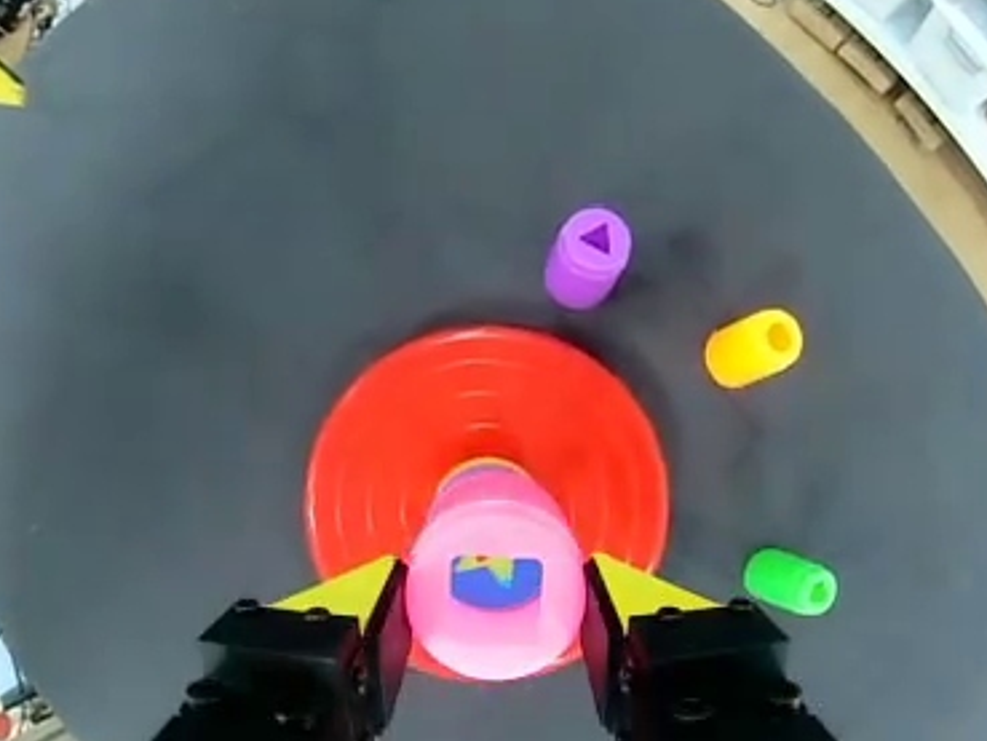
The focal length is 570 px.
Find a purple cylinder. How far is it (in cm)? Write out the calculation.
Location: (589, 250)
Edge pixels: (554, 239), (619, 277)
Size in pixels = √((619 - 554)² + (277 - 239)²) = 75 px
Actual size ≈ 3.2 cm
Distance = focal length × actual size / size in pixels = 570 × 3.2 / 75 = 24.3 cm
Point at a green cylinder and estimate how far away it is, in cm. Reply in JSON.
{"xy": [787, 579], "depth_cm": 23.5}
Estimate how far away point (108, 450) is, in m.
0.26
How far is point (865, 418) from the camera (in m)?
0.28
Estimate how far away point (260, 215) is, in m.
0.28
